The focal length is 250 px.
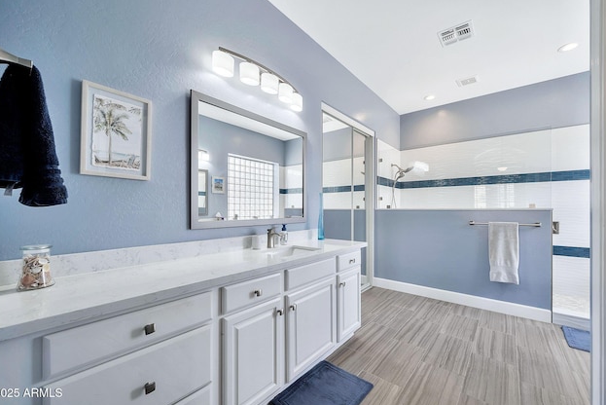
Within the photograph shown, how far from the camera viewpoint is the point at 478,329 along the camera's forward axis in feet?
7.98

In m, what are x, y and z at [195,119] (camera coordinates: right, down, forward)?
(-0.65, -0.50, 1.52)

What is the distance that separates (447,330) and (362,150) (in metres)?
2.35

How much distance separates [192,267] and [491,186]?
3675 millimetres

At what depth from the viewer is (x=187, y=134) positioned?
1.51 m

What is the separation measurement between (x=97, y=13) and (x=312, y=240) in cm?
201

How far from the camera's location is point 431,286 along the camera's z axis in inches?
128

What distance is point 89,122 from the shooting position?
1161 mm

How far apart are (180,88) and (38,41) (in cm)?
57

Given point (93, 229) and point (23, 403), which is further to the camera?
point (93, 229)

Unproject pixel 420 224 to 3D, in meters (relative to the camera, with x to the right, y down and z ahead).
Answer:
(1.59, 0.30, 3.38)

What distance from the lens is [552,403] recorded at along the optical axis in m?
1.50

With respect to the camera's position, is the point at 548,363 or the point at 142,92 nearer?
the point at 142,92

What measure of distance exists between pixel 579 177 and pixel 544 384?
247 centimetres

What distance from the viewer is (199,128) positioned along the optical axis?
1566 mm

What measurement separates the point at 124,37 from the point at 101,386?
151 cm

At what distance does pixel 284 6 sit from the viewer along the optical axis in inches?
80.7

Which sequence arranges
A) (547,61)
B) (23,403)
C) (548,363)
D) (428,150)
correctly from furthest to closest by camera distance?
1. (428,150)
2. (547,61)
3. (548,363)
4. (23,403)

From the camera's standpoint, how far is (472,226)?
3.03m

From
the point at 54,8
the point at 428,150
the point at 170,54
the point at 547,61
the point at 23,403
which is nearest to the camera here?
the point at 23,403

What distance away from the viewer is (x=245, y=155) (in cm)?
189

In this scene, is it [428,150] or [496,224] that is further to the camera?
[428,150]

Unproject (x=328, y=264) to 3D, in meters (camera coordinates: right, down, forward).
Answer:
(0.18, 0.44, 1.80)
